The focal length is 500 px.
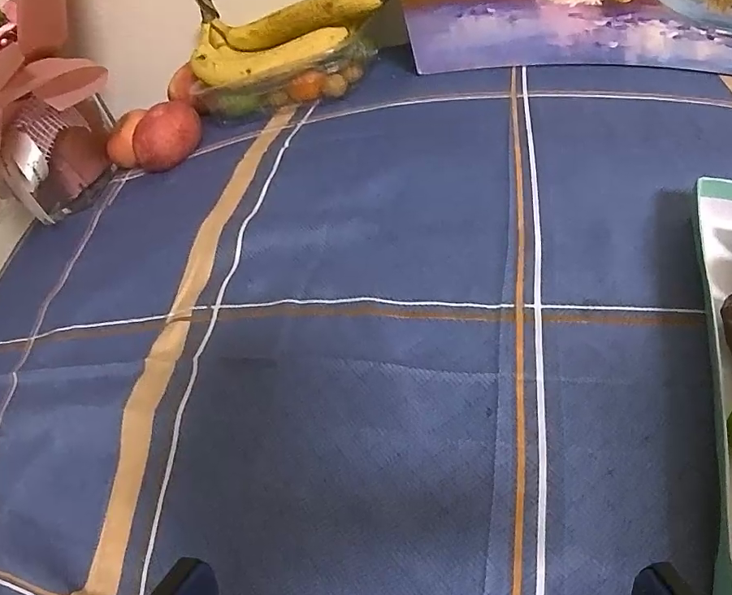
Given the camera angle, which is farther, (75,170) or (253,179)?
(75,170)

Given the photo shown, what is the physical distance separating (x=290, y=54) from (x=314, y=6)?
5.8 centimetres

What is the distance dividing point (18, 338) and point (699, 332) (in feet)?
1.803

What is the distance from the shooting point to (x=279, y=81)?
1.517 ft

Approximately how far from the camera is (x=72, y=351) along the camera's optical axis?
13.95 inches

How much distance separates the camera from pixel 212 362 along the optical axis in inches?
11.37

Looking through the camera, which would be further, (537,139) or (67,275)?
(67,275)

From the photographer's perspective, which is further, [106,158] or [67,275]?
[106,158]

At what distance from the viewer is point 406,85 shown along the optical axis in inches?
17.48

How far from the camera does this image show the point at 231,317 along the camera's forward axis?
1.011ft

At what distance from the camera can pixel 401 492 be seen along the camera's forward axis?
8.01 inches

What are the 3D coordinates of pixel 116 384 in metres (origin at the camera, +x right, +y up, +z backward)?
(-0.172, -0.051, -0.308)

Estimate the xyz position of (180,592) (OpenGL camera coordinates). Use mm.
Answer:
(-38, -55, -80)

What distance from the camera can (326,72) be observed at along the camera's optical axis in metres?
0.455

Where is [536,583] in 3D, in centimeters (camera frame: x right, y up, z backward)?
(6.6, -10.9, -16.1)

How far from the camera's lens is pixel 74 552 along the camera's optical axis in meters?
0.236

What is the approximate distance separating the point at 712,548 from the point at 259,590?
0.654 feet

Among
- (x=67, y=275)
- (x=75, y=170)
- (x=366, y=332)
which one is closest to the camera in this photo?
(x=366, y=332)

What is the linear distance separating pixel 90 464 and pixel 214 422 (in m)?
0.101

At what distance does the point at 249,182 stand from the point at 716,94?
40.4cm

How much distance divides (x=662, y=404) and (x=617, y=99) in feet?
0.892

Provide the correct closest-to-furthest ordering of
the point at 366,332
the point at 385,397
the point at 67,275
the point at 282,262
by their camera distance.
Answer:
the point at 385,397, the point at 366,332, the point at 282,262, the point at 67,275

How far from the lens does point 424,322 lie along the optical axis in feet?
0.850
